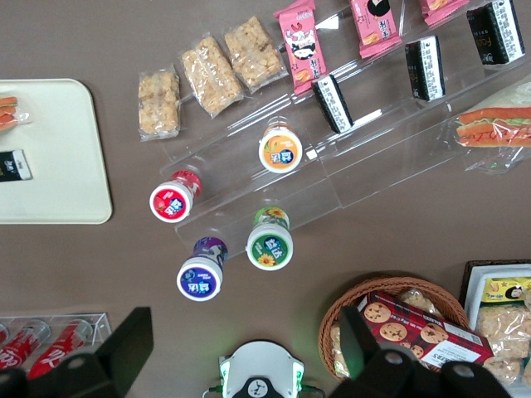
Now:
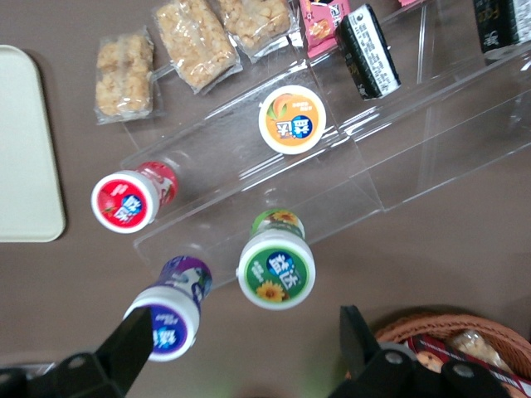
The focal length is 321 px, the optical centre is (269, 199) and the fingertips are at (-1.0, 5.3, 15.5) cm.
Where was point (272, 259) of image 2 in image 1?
[267, 241]
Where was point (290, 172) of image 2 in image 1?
[280, 180]
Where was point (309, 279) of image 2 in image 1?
[289, 252]
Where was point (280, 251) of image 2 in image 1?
[272, 236]
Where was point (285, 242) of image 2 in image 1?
[275, 231]
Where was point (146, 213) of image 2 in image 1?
[185, 210]
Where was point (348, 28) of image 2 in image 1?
[317, 90]
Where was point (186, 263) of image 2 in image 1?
[211, 242]
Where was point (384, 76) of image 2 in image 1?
[342, 121]
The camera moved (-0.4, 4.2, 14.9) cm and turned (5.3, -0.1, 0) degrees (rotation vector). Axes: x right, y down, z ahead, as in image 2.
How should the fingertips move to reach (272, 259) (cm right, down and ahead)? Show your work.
Same point in image 1: (267, 241)
Lens distortion: small, but the point shifts too little to triangulate reliably
Depth by eye ≈ 22.1 cm
Right of the camera = (x − centre x) × depth ÷ focal length = (272 − 269) × 22.1 ÷ 321 = 0.2 cm
Down from the camera = (y − centre y) × depth ÷ focal length = (259 − 199) × 22.1 ÷ 321 = 4.1 cm
From the fingertips = (right, down, depth) − fingertips = (0.2, 4.1, 22.1) − (-1.0, 5.3, 15.5) = (1.2, -1.2, 6.6) cm
Would the fingertips close on that exact spot? no
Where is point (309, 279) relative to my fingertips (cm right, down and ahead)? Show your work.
Same point in image 1: (289, 252)
Lens distortion: small
Without the rotation = (289, 252) rotated by (-5.3, 0.1, 0) degrees = (290, 283)
Shift in x = 290 − 309 = -19 px
Pixels from centre = 290 − 269 = 21 px
Depth = (focal length × move right − pixels from centre × move ahead) ÷ shift = (321 × (-0.4) − 21 × 14.9) ÷ (-19) = (-128.4 − 312.9) ÷ (-19) = -441.3 ÷ (-19) = 23.2 cm
Right of the camera = (x − centre x) × depth ÷ focal length = (309 − 269) × 23.2 ÷ 321 = 2.9 cm
Down from the camera = (y − centre y) × depth ÷ focal length = (279 − 199) × 23.2 ÷ 321 = 5.8 cm
From the fingertips = (right, down, depth) − fingertips = (2.9, 5.8, 23.2) − (-1.0, 5.3, 15.5) = (3.9, 0.5, 7.7) cm
Would the fingertips close on that exact spot? no
